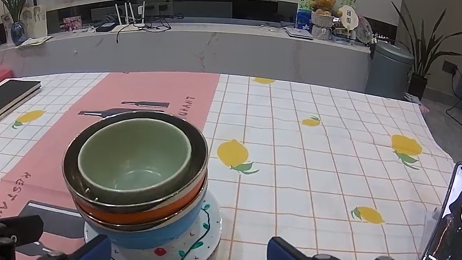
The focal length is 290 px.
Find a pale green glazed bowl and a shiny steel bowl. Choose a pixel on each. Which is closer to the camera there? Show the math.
Pale green glazed bowl: pixel (133, 161), depth ~ 26.9 cm
Shiny steel bowl: pixel (193, 177), depth ~ 21.5 cm
Compare the depths: 21.5 < 26.9
Closer: shiny steel bowl
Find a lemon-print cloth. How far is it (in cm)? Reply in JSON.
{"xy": [341, 174], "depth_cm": 38.6}
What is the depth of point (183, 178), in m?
0.216
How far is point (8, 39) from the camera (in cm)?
175.0
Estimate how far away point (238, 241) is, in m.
0.304
